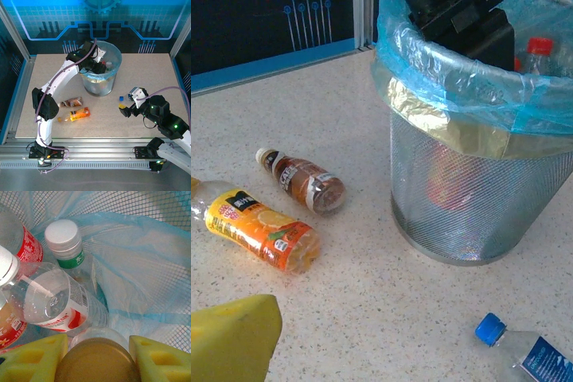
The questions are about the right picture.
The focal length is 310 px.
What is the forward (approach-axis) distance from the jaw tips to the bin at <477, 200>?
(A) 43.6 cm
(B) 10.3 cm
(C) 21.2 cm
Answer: (C)
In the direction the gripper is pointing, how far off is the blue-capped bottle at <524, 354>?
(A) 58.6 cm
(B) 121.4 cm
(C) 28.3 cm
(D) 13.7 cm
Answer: (D)
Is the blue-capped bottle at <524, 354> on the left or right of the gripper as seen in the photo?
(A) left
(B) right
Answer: (B)
